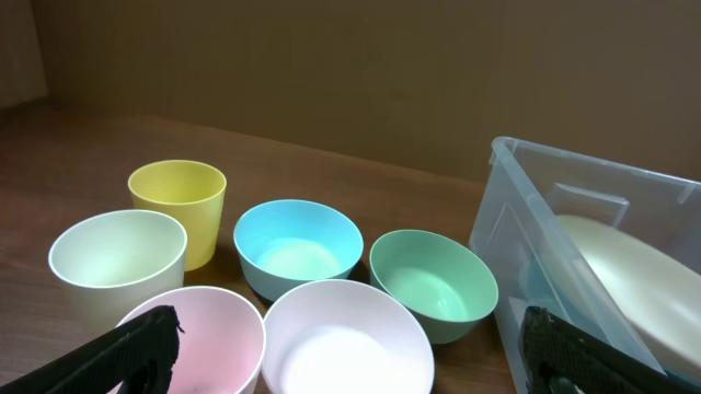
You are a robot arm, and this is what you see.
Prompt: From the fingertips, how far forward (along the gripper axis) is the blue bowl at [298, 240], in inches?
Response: The remaining forward travel before the fingers are even with the blue bowl is 10.2 inches.

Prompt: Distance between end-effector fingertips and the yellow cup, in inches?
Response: Right now, the yellow cup is 11.5 inches from the gripper tips.

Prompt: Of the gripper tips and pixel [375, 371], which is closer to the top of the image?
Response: The gripper tips are closer to the top edge than pixel [375, 371].

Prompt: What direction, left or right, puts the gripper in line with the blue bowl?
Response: In this image, the blue bowl sits on the gripper's left.

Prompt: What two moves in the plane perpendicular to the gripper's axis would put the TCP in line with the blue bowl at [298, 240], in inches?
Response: The in-plane displacement from the gripper axis to the blue bowl at [298, 240] amounts to 2.3 inches to the left and 5.6 inches down.

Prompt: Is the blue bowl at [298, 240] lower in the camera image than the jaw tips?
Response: No.

